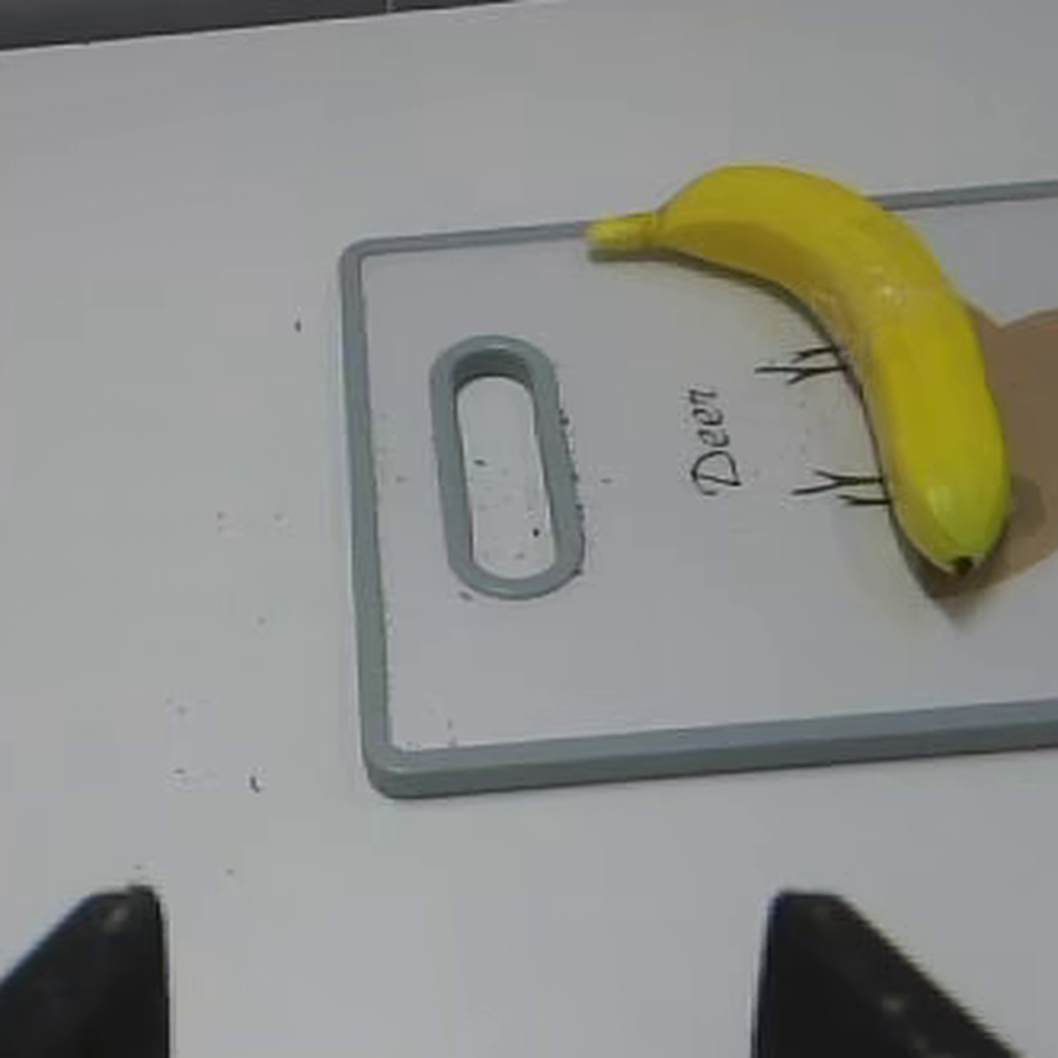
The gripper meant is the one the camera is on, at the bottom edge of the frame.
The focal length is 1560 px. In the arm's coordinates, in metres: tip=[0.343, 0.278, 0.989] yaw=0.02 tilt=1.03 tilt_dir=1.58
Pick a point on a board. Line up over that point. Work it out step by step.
Board: pixel (743, 743)
Going straight down, the gripper lands: below the picture
Offset right in the picture ≈ 0.081 m
Offset up in the picture ≈ 0.172 m
Picture right, in the arm's axes = (cos(yaw), sin(yaw)) = (cos(0.02), sin(0.02)) = (1.000, 0.020)
Picture up, in the arm's axes = (-sin(yaw), cos(yaw)) = (-0.020, 1.000)
Move = offset right * picture right + offset up * picture up = 0.081 * (1.000, 0.020) + 0.172 * (-0.020, 1.000) = (0.078, 0.174) m
Goal = tip + move = (0.343, 0.278) + (0.078, 0.174) = (0.421, 0.452) m
Distance to move = sqrt(0.078^2 + 0.174^2) = 0.191 m
Lined up to begin with (within 0.02 m)? 0.191 >= 0.02, so no
